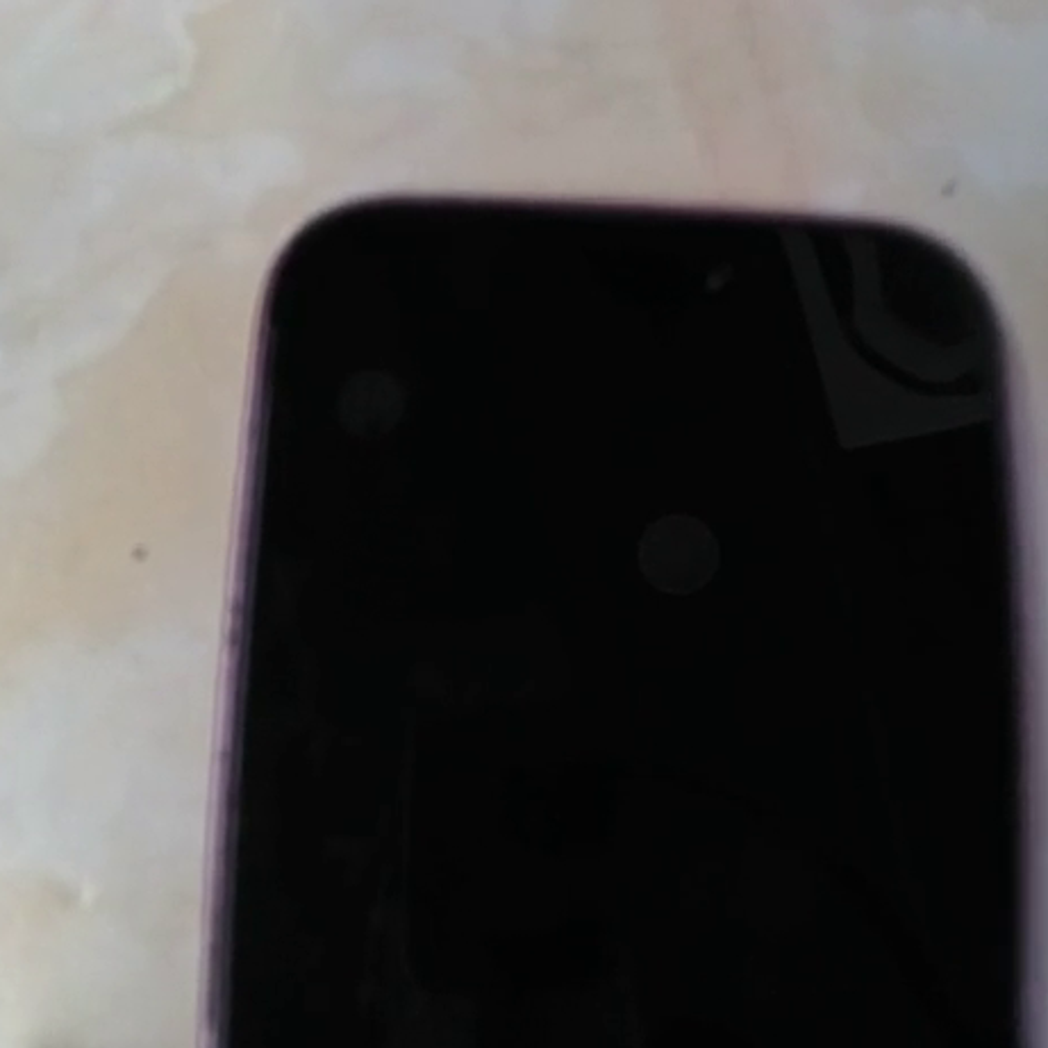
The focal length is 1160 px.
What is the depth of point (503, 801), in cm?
10.0
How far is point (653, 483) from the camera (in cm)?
11.0
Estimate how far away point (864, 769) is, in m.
0.105
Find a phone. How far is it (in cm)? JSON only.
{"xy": [624, 778], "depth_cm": 10.0}
